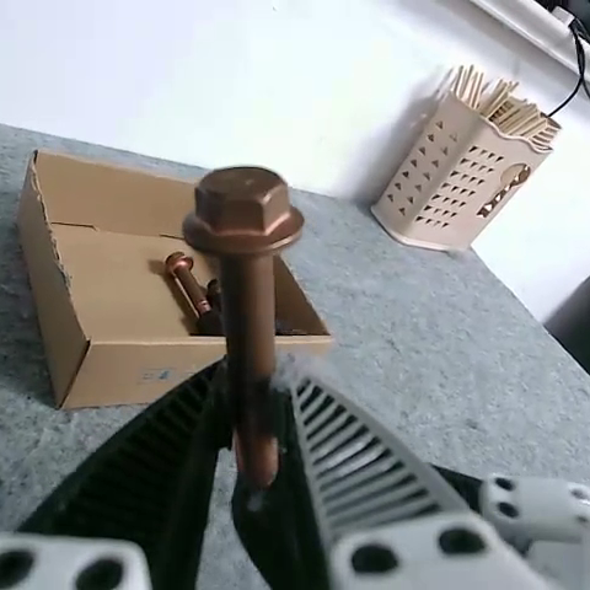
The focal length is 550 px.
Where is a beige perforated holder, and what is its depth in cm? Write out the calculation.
Pixel: (457, 173)
Edge pixels: (417, 245), (495, 127)
Size in the image = √((495 - 417)² + (245 - 127)²) = 141 px
Physical size ≈ 15.3 cm
Distance from the camera = focal length × physical size / size in the image = 550 × 15.3 / 141 = 59.7 cm
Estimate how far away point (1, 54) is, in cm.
39.9
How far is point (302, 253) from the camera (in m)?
0.525
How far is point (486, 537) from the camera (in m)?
0.077
